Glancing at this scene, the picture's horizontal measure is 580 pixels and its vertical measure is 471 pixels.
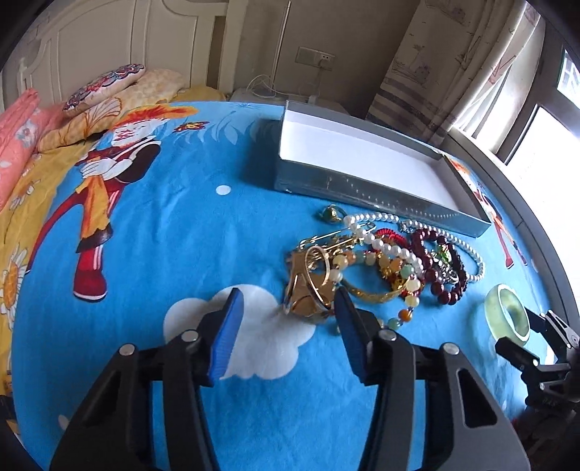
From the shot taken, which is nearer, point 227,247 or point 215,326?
point 215,326

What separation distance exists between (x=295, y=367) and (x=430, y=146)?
1.769 feet

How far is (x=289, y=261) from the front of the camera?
6.00 inches

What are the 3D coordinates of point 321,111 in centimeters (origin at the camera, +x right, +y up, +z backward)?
(4.6, 18.4, -28.4)

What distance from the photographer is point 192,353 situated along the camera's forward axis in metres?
0.065

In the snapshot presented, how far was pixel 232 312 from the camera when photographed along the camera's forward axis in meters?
0.100

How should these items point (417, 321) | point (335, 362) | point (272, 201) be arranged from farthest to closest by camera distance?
point (272, 201), point (417, 321), point (335, 362)

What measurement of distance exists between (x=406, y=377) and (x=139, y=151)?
0.290 m

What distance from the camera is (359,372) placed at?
7.0 cm

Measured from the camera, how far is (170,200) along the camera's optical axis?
6.50 inches

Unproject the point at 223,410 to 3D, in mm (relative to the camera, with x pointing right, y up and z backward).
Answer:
(-34, -90, -87)

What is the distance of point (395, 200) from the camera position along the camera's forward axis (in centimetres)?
19.3

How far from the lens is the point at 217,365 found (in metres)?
0.068

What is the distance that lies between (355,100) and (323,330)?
1166 millimetres

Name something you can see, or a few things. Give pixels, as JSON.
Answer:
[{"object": "green-stoned ring", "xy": [332, 212]}, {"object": "gold-coloured bangle", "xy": [308, 290]}]

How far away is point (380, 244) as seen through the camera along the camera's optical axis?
15.5 cm

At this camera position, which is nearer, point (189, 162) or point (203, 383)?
point (203, 383)

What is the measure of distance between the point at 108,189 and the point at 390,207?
0.900 feet
